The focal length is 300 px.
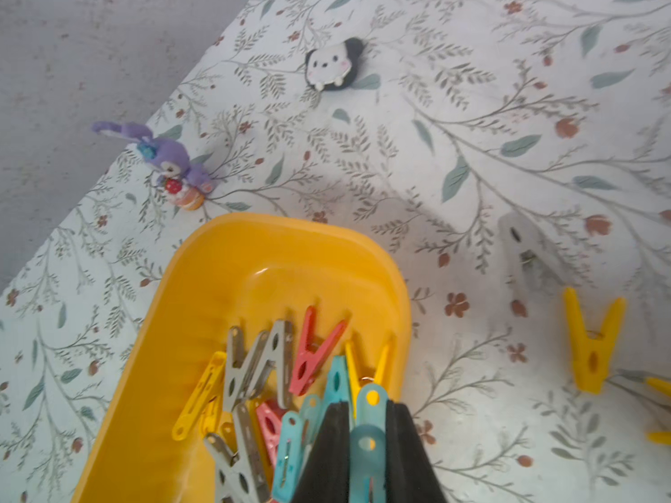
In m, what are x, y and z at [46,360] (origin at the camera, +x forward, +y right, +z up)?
(0.320, -0.275, -0.098)

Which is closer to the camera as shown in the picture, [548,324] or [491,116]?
[548,324]

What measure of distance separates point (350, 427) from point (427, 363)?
12.6cm

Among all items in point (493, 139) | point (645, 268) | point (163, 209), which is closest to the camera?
point (645, 268)

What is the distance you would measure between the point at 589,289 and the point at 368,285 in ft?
0.472

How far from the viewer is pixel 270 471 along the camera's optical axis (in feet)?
0.655

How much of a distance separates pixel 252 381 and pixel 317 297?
7.1 cm

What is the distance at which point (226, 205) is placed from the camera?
0.989ft

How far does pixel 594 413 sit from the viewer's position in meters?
0.159

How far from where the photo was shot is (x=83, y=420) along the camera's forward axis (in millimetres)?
283

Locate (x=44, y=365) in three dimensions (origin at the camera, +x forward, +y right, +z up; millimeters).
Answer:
(318, -275, -102)

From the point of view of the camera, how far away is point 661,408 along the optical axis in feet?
0.488

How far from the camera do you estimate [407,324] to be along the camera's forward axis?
0.148 metres

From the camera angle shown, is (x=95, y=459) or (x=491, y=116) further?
(x=491, y=116)

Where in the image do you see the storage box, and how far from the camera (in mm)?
[237,267], 245 mm

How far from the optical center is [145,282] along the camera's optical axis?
12.11 inches

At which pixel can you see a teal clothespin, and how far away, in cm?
(366, 473), 7.7 cm

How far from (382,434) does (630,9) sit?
0.348 m

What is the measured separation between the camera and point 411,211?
23.4cm
